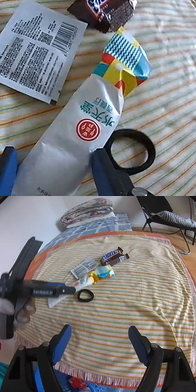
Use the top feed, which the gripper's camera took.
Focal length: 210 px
When the small printed sachet near column 33, row 54 and the long white wet-wipe packet near column 52, row 174 are compared by camera distance, the farther is the small printed sachet.
Of the two, the spot at column 10, row 152 and the spot at column 34, row 66, the farther is the spot at column 34, row 66.
Along the camera's viewing axis, the spot at column 174, row 36 is 0.228 metres out.
Of the spot at column 39, row 110 and the spot at column 191, row 49, the one farther from the camera is the spot at column 191, row 49.
distance from the small printed sachet near column 33, row 54 to the long white wet-wipe packet near column 52, row 174 is roughly 0.085 metres
The z-distance from the camera to the spot at column 26, row 44 is 0.142 metres.
The distance from the camera to the spot at column 68, row 123 comes out to 0.123 metres.
